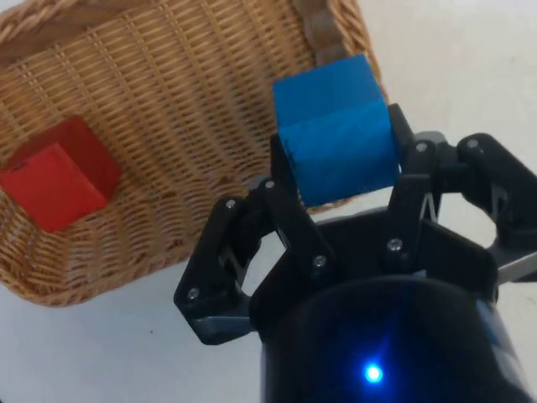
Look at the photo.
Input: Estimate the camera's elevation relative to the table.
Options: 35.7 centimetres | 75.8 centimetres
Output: 35.7 centimetres
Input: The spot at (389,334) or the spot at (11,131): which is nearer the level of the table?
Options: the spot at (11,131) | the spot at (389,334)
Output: the spot at (11,131)
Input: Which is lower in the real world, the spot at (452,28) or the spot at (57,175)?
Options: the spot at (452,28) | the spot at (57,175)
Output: the spot at (452,28)
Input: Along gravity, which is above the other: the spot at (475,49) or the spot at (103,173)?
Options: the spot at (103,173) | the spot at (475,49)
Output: the spot at (103,173)
